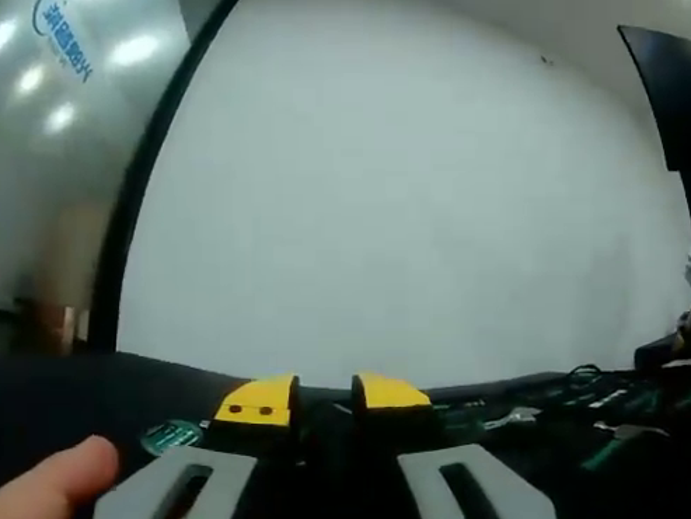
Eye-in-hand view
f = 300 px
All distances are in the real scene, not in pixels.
(1) Work out how far the spot at (372, 286) is from the spot at (460, 344).
Solution: About 0.28 m.
(2) How far into the scene is the spot at (372, 286), counting from the camera?
Solution: Approximately 0.69 m.
(3) does the spot at (161, 52) exceed 1.2 m in distance from the camera
Solution: no
(4) How far from the camera would you say the spot at (363, 282) is?
Solution: About 0.69 m.
(5) does the spot at (510, 41) sit further than 3 m away from the lens
Solution: no
(6) Going by depth from the camera, is the spot at (494, 118) the nearer one relative to the spot at (460, 344)?
Solution: no
